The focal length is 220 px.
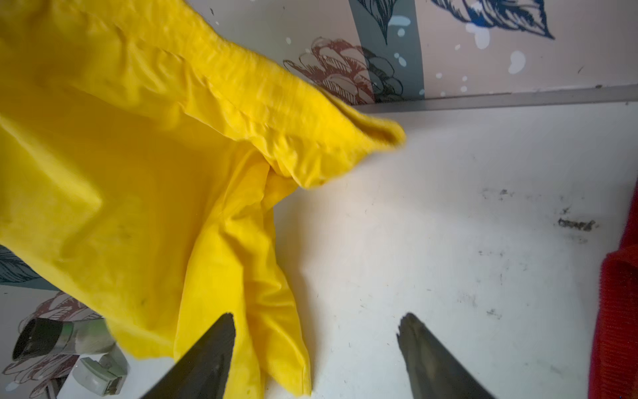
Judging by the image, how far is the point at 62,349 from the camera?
0.412 meters

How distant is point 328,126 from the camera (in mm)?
205

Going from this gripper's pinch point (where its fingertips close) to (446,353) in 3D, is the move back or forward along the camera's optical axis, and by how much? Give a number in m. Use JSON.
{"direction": "back", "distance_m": 0.024}

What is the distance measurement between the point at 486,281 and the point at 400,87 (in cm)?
30.3

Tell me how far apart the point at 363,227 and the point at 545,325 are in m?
0.194

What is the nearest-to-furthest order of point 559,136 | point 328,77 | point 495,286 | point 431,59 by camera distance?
1. point 495,286
2. point 559,136
3. point 431,59
4. point 328,77

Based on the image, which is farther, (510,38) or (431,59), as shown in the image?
(431,59)

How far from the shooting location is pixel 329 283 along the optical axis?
309mm

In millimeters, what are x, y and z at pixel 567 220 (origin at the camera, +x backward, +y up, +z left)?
(-223, -23, -249)

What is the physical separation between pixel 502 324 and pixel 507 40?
30.8 cm

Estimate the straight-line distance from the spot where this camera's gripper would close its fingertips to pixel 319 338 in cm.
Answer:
22.7

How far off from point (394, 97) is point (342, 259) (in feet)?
0.942

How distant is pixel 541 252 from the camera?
0.223 meters

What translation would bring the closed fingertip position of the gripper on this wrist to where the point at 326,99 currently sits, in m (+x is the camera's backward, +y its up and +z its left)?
(-0.098, 0.128, -0.008)

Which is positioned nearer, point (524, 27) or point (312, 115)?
point (312, 115)

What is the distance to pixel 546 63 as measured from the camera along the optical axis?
279 millimetres

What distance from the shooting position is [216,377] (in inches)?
3.16

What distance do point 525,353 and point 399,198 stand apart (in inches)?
7.32

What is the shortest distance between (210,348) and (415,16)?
15.17 inches

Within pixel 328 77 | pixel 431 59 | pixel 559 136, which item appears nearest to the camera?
pixel 559 136

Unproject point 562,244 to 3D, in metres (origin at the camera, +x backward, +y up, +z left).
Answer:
(-0.218, -0.044, -0.239)

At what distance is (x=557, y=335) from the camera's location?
0.196m

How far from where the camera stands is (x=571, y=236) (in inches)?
8.55

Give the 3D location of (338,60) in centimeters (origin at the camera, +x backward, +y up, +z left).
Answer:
(-39.3, 22.3, -3.6)

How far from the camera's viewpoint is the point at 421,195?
0.982 ft

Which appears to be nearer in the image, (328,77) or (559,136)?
(559,136)

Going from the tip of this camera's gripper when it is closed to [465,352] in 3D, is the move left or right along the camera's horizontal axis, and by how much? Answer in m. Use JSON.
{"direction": "right", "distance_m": 0.145}
